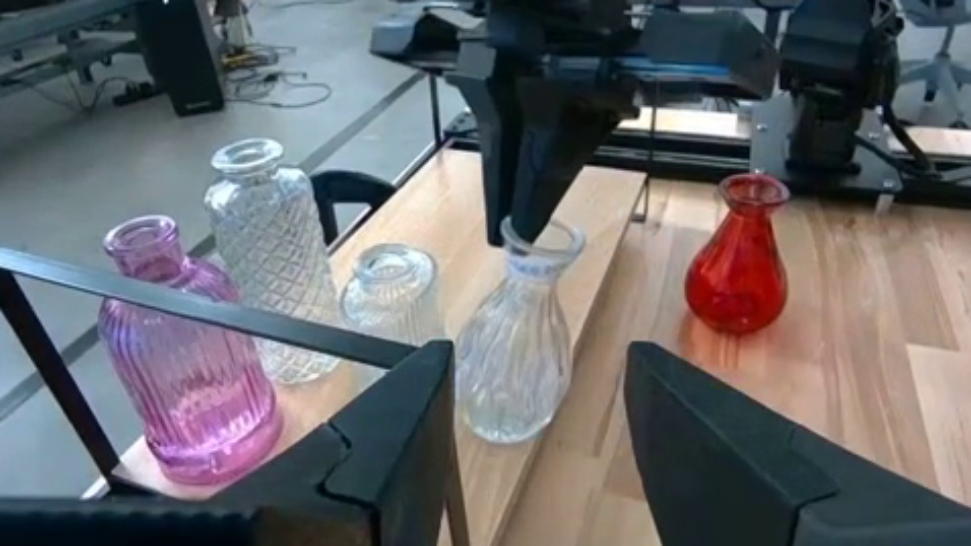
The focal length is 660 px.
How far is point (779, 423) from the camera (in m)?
0.075
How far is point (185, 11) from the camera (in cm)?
316.2
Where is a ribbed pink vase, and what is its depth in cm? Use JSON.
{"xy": [198, 386], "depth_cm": 30.2}
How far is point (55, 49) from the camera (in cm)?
352.9
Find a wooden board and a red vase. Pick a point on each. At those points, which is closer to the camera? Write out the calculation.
Wooden board: pixel (433, 214), depth ≈ 53.6 cm
Red vase: pixel (736, 283), depth ≈ 44.1 cm
Compare the depths: 44.1 < 53.6
Closer: red vase
